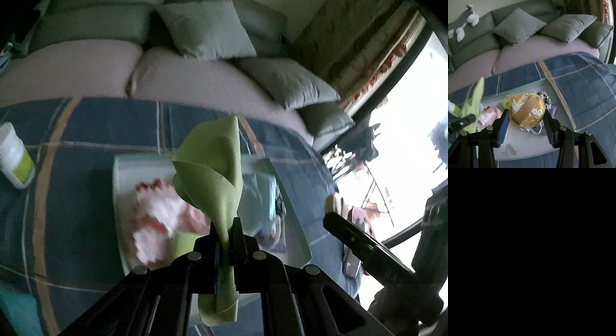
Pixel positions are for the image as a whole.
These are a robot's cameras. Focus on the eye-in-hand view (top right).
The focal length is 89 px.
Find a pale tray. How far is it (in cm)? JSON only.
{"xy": [538, 149], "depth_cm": 19.2}
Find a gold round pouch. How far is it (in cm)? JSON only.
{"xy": [526, 111], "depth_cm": 10.8}
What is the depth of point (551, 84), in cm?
29.0
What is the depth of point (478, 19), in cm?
72.3
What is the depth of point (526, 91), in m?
0.33
